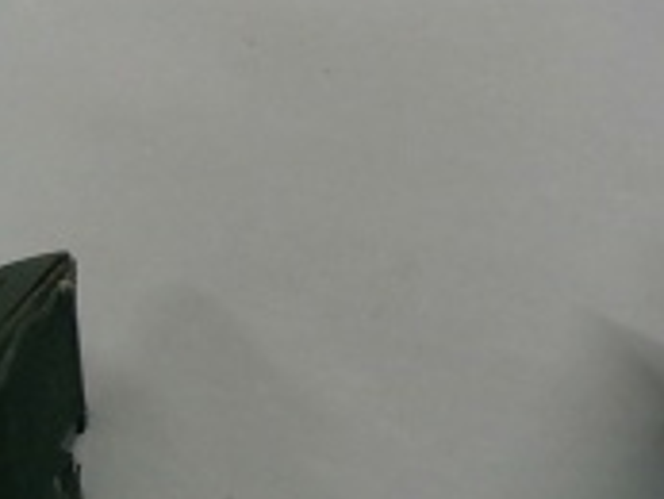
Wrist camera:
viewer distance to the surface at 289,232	0.118 m
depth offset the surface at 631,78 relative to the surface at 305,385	0.026 m
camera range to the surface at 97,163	0.123 m
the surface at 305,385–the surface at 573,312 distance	0.037 m
